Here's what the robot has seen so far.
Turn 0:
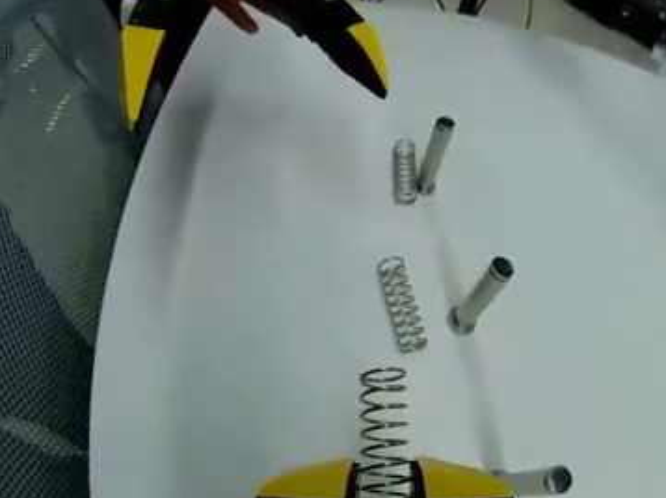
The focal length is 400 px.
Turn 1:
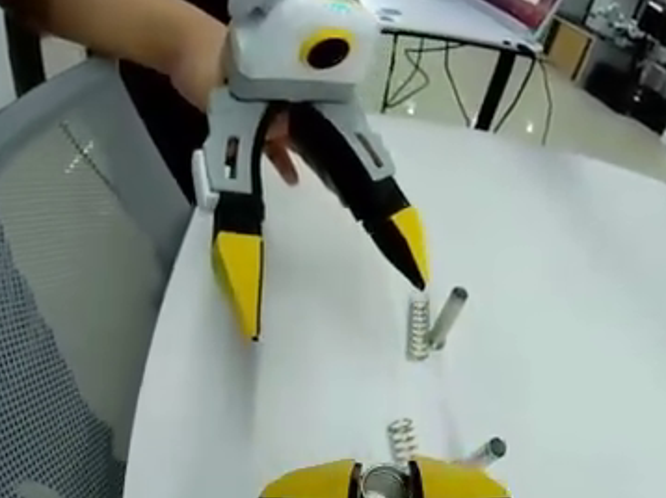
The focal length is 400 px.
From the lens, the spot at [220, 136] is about 7.5in away.
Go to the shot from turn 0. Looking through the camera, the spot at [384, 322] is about 8.2in away.
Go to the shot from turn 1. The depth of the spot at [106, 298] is 10.2in.
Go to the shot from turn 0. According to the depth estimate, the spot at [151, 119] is 12.5in from the camera.
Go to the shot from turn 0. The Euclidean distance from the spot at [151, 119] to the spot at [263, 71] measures 4.5in.
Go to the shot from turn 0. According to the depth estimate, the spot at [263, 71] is 13.8in from the camera.
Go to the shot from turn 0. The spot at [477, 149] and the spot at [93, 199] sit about 11.8in from each other.
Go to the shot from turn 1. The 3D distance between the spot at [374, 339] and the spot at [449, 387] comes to 2.5in.
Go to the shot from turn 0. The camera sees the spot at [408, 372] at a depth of 7.5in.
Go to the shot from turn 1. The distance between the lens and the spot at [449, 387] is 10.0in.
